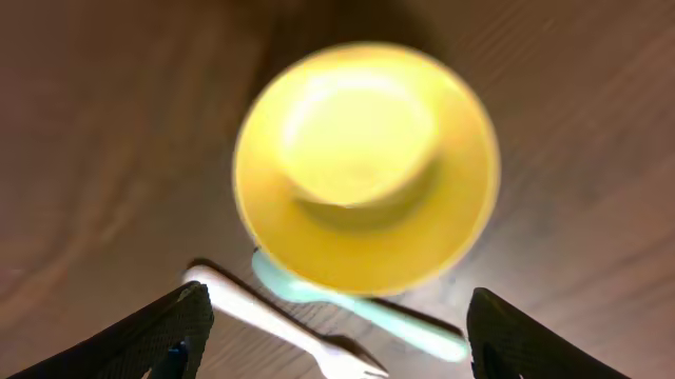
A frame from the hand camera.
Query: Determine the distance from the yellow bowl at (364, 158) to point (238, 96). (Unit: centimeters) Return JSON.
Result: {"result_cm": 7.6}
Query: Determine the distance from point (19, 176) to point (231, 100). (Unit: centimeters) Return JSON.
Result: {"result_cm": 13.8}
Query: Determine the distance from point (580, 92) to point (300, 294). (Unit: centimeters) Return JSON.
Result: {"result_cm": 19.6}
Query: Determine the distance from point (501, 119) to point (191, 90). (Unit: centimeters) Return JSON.
Result: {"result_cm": 16.8}
Query: is the camera less than 10 centimeters away from the yellow bowl at (364, 158)
Return JSON.
Result: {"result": false}
Query: Estimate the distance between the camera and point (231, 100). (Unit: centimeters) Return JSON.
Result: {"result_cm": 18.5}
Query: Is the distance from the camera to point (300, 294) smaller than the distance from the camera to point (191, 90)? Return JSON.
Result: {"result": false}
Query: Say the depth of point (238, 96). (Unit: centimeters) Return JSON.
Result: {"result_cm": 18.4}
